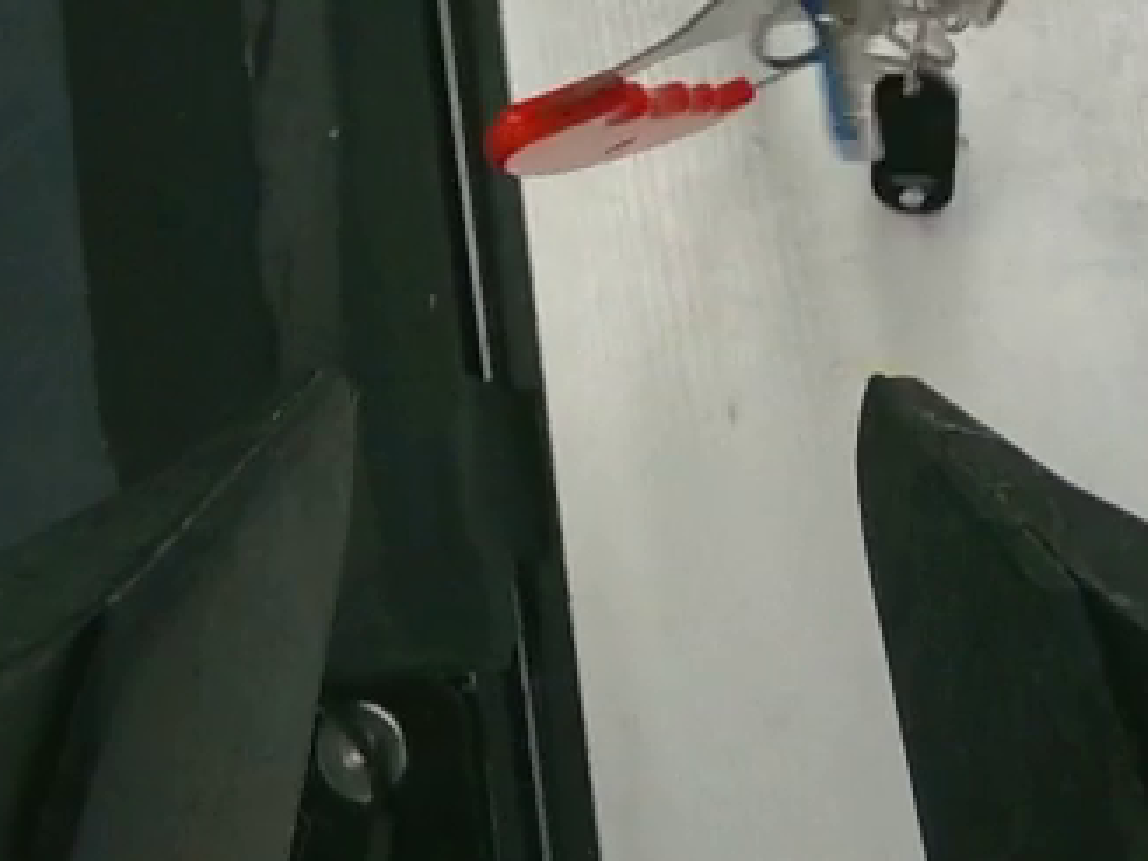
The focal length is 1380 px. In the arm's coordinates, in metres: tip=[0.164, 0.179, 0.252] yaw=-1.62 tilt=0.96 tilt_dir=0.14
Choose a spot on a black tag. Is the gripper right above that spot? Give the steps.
Black tag: at (918, 113)
Going straight down, the gripper lands at: (844, 354)
Offset right in the image ≈ 0.023 m
Offset up in the image ≈ 0.068 m
Image right, in the arm's axes = (cos(yaw), sin(yaw)) = (cos(-1.62), sin(-1.62)) = (-0.049, -0.999)
Image up, in the arm's axes = (-sin(yaw), cos(yaw)) = (0.999, -0.049)
Move = offset right * image right + offset up * image up = 0.023 * (-0.049, -0.999) + 0.068 * (0.999, -0.049) = (0.067, -0.026) m
Goal = tip + move = (0.164, 0.179) + (0.067, -0.026) = (0.231, 0.153) m
Length of the move = sqrt(0.067^2 + (-0.026)^2) = 0.072 m
Lined up (within 0.02 m)? 0.072 >= 0.02, so no
